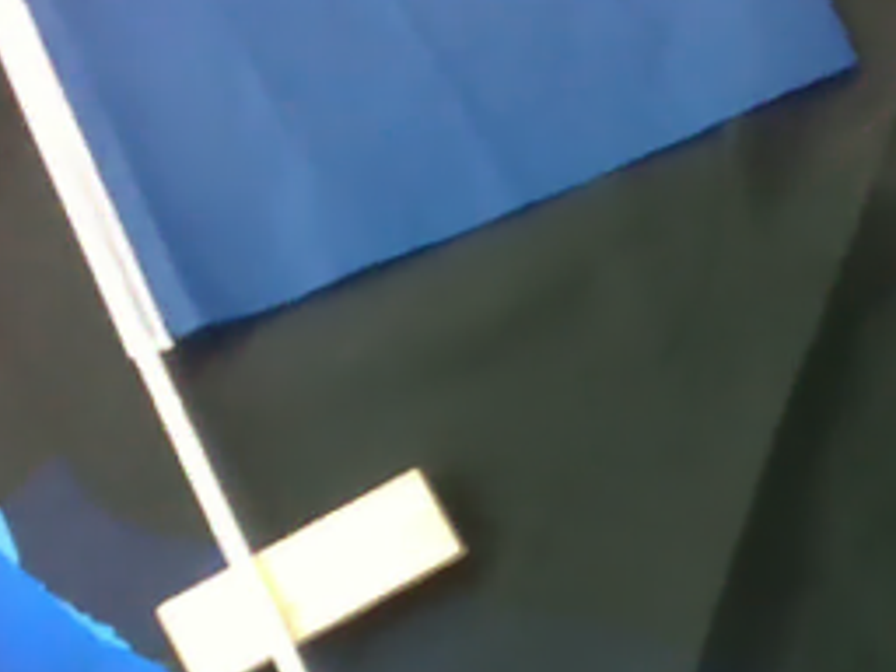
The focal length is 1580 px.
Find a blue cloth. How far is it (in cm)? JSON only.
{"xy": [351, 82], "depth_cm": 41.8}
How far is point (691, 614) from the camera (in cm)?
41.1
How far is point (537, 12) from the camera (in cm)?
41.9
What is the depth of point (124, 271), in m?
0.414
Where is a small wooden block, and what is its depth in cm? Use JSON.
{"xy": [383, 544], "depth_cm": 40.1}
